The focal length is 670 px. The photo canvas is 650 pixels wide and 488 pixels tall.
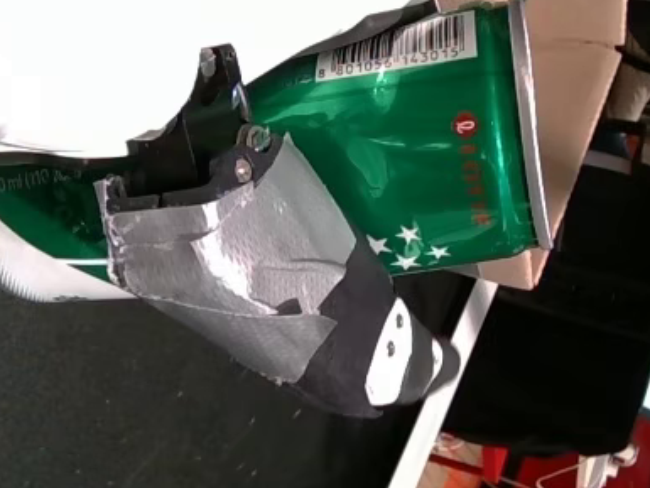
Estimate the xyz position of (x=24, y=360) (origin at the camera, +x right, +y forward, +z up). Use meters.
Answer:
(-0.089, 0.203, -0.034)

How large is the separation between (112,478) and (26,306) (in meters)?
0.08

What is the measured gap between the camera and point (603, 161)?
1.96 meters

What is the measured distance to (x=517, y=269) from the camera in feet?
1.02

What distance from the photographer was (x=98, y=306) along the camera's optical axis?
224 millimetres

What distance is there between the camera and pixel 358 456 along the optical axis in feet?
1.45

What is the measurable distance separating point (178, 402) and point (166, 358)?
0.076ft

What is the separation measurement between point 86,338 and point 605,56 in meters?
0.34

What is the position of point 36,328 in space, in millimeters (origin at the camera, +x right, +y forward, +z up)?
(-86, 204, -25)

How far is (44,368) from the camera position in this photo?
0.21 m

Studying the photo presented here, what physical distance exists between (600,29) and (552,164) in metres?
0.09

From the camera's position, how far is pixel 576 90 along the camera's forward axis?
0.40 meters

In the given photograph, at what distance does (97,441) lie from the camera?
0.778 feet

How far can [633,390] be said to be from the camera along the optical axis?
5.176 feet

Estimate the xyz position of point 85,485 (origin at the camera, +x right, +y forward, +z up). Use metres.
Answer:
(-0.083, 0.237, -0.083)

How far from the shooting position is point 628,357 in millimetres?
1619
